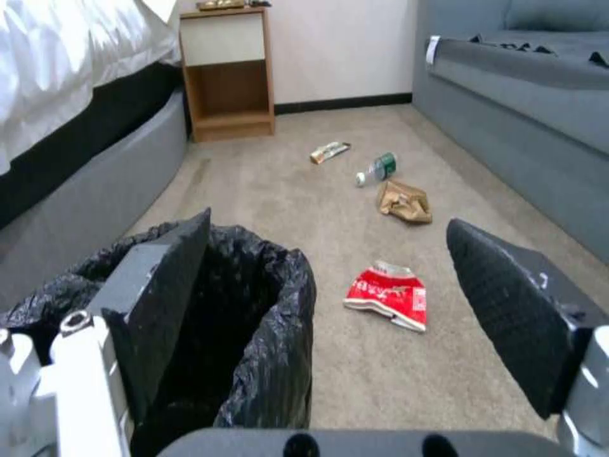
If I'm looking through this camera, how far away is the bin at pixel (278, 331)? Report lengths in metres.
Roughly 0.23 meters
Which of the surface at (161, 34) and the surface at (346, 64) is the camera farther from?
The surface at (346, 64)
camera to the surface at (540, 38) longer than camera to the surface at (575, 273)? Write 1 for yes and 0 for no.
1
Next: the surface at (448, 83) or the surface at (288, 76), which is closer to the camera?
The surface at (448, 83)
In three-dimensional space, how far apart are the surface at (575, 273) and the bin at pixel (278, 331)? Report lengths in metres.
Roughly 0.80 meters
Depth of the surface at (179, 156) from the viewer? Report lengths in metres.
Roughly 1.29 meters
